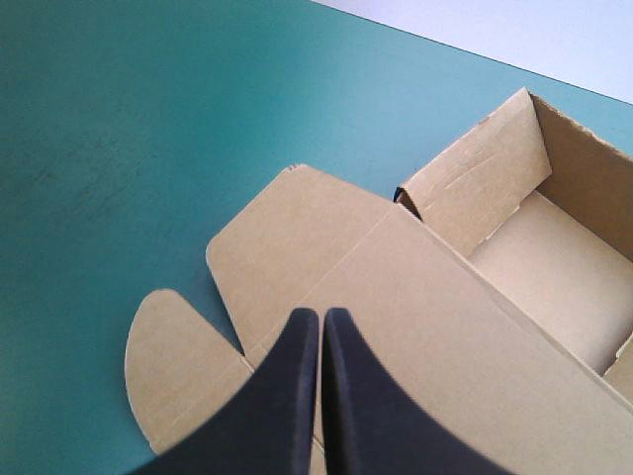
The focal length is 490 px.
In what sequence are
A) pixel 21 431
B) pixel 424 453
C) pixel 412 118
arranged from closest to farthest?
pixel 424 453, pixel 21 431, pixel 412 118

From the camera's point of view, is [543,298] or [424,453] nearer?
[424,453]

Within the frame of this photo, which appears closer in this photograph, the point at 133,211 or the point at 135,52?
the point at 133,211

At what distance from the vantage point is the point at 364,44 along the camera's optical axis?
2.085 ft

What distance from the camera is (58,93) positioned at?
55.3 cm

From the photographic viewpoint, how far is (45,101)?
0.55m

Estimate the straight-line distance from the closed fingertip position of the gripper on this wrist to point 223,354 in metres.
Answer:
0.31

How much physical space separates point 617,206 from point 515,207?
0.09 metres

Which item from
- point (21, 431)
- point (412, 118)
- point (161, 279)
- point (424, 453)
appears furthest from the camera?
point (412, 118)

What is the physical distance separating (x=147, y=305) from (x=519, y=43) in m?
0.57

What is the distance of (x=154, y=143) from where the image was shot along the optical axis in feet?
1.74

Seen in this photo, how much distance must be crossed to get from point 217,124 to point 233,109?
0.03m

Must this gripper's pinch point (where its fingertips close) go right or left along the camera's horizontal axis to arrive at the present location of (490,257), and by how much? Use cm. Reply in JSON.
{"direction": "right", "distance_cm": 17.5}

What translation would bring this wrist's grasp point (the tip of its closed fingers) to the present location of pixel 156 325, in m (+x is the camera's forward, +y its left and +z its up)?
(0.305, 0.139, -0.064)

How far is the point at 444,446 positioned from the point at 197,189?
466 mm

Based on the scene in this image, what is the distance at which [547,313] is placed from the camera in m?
0.47

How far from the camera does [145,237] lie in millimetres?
475

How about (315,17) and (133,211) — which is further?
(315,17)

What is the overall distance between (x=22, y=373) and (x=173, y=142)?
0.851ft

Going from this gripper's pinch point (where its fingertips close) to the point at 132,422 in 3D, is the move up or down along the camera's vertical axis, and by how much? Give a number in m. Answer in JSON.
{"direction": "down", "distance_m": 0.134}

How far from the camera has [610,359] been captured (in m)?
0.46

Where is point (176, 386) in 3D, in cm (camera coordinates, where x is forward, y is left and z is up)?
(40.2, 11.3, -14.0)

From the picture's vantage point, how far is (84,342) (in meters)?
0.42

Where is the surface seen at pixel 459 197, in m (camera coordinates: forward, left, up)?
(0.440, -0.130, 0.015)

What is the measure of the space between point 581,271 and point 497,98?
234mm

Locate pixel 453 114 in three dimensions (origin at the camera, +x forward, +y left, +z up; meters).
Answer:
(0.591, -0.166, 0.121)

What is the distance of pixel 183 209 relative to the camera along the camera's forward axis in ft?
1.62
